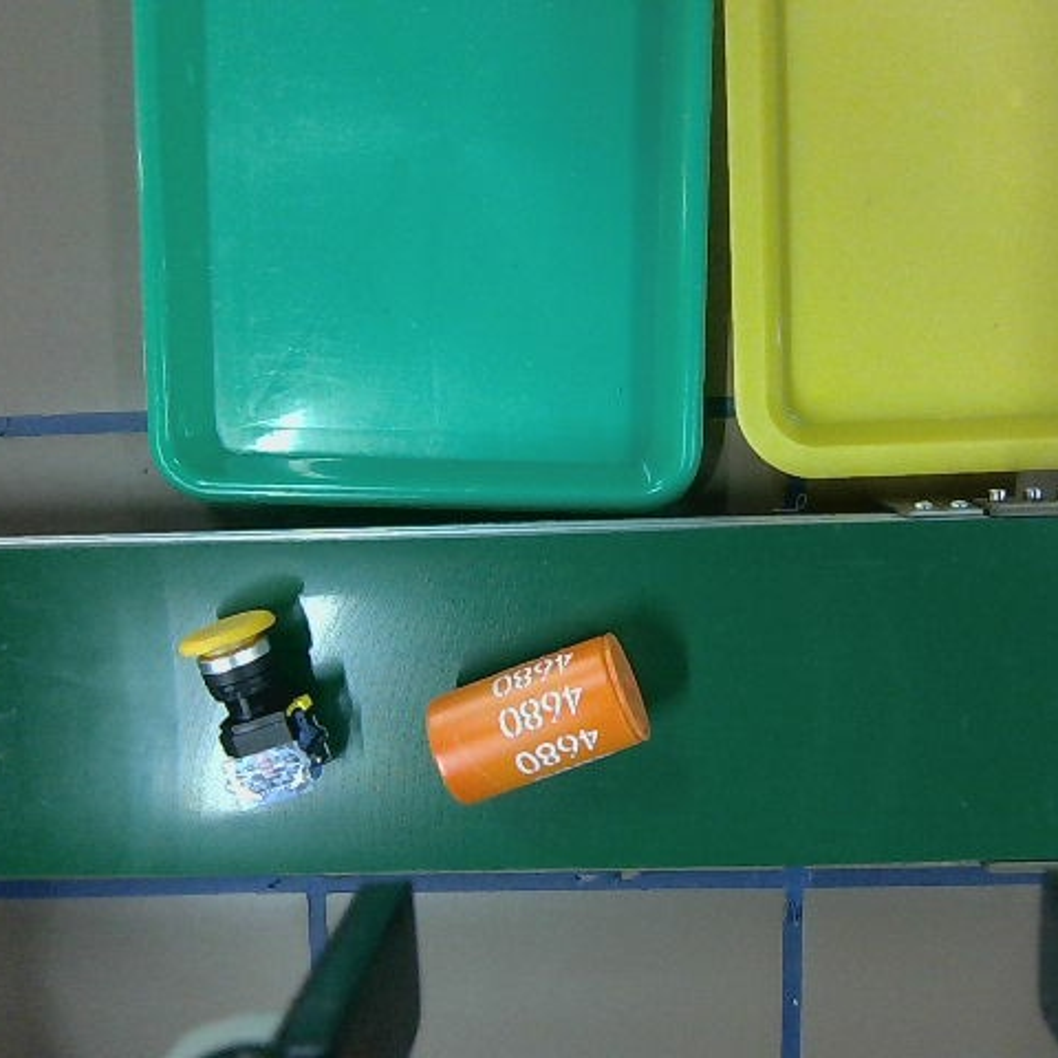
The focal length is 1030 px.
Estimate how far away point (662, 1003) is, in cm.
53.1
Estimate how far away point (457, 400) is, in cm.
48.6
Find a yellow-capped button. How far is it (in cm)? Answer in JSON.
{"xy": [236, 629], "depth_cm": 41.8}
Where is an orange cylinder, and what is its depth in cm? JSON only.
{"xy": [560, 710], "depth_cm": 40.8}
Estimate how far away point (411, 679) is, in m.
0.438
